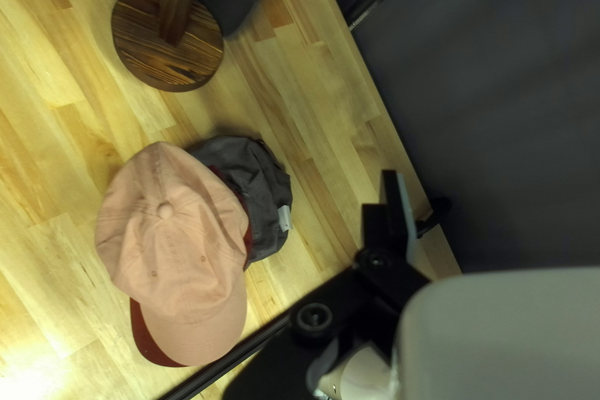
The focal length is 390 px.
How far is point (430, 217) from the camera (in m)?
0.748
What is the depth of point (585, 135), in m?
0.528
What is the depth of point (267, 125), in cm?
66.3
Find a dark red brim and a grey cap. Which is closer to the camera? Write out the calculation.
Dark red brim: pixel (145, 336), depth ~ 49.5 cm
Grey cap: pixel (254, 178), depth ~ 56.7 cm
Compare the depths: 49.5 < 56.7
Closer: dark red brim
